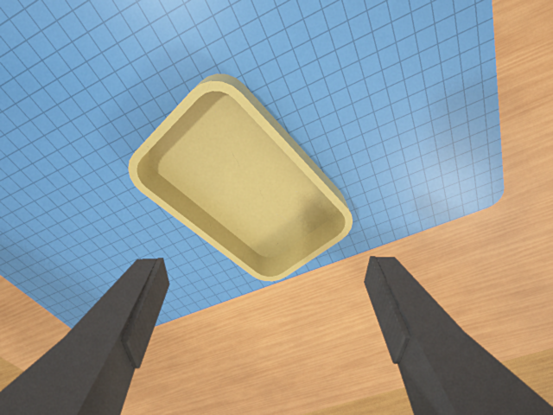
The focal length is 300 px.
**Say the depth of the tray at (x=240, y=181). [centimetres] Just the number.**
29.2

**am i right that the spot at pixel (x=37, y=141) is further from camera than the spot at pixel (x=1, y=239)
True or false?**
false

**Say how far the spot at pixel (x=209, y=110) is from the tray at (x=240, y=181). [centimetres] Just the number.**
7.1

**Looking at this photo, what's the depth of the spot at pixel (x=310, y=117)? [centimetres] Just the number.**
26.5

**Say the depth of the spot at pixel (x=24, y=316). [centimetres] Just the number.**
38.8

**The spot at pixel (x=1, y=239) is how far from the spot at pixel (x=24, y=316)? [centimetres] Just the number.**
12.6

